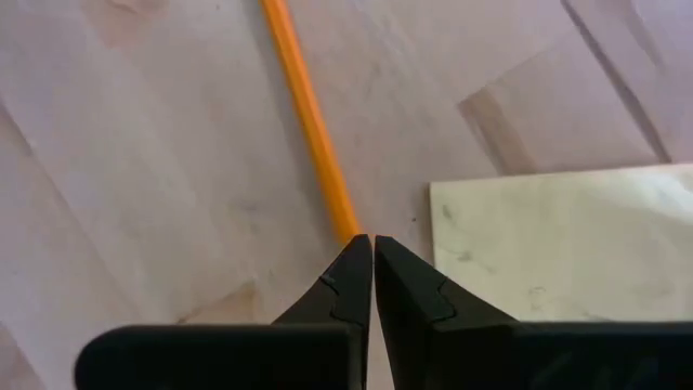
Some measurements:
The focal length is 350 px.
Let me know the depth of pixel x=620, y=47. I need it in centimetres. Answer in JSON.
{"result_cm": 10.9}
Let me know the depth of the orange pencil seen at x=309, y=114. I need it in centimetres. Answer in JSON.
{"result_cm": 11.6}
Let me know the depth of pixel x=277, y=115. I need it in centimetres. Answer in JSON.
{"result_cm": 11.8}
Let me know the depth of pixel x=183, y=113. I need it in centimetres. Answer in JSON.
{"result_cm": 12.0}
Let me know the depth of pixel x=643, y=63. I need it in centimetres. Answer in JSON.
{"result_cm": 10.8}
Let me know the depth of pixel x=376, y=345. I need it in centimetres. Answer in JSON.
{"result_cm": 11.8}
